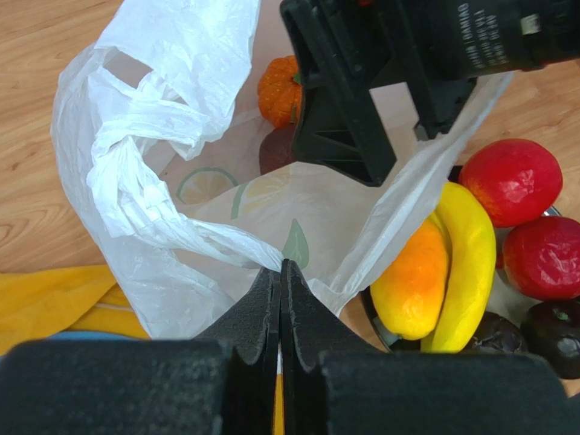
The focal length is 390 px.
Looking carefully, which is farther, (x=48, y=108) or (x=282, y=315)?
(x=48, y=108)

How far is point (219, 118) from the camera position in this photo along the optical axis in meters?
0.15

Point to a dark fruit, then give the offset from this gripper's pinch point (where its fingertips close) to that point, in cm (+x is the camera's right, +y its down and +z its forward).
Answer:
[278, 150], offset (-0.8, -8.5, 22.7)

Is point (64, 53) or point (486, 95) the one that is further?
point (64, 53)

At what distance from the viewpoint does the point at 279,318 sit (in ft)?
0.32

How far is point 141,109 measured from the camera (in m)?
0.13

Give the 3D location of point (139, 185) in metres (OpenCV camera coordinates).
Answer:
(-0.050, -0.011, 0.130)

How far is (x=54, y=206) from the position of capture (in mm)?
401

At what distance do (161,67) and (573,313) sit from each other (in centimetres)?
36.0

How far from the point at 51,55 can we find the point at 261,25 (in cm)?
24.8

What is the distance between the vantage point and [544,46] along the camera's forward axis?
148mm

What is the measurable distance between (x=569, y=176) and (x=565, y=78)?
127 mm

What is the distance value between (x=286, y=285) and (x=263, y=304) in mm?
18

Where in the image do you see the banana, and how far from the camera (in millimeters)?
(470, 263), 322 millimeters

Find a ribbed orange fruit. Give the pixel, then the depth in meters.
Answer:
[280,89], 0.395 meters

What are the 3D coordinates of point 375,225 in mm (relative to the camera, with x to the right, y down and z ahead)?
(43, 4, 197)

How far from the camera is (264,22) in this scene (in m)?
0.46

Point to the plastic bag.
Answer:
[164, 136]

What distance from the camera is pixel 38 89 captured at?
1.441 ft

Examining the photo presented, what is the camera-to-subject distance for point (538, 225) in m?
0.34

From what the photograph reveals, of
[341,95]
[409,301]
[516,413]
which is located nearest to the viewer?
[516,413]
